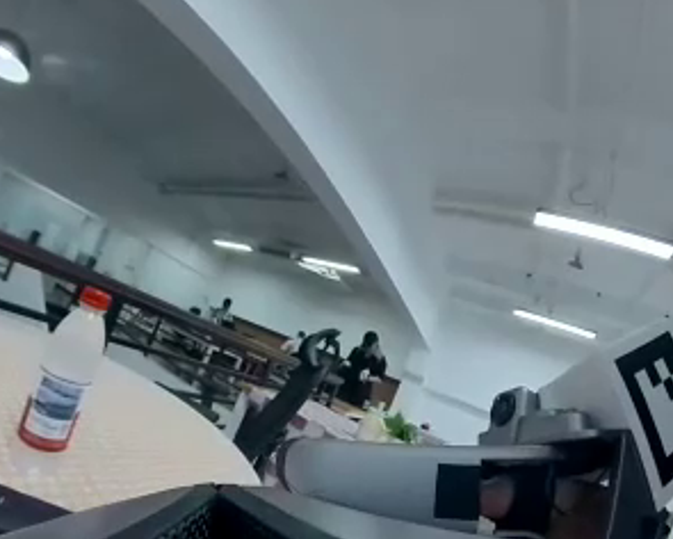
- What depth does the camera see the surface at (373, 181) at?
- 3.00m
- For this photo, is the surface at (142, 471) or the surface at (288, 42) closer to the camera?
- the surface at (142, 471)
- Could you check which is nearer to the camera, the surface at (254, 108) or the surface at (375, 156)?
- the surface at (254, 108)
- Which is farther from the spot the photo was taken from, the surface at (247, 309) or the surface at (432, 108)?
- the surface at (247, 309)
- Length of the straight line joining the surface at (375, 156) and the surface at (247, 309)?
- 4.22m
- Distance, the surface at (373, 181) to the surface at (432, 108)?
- 1.15m
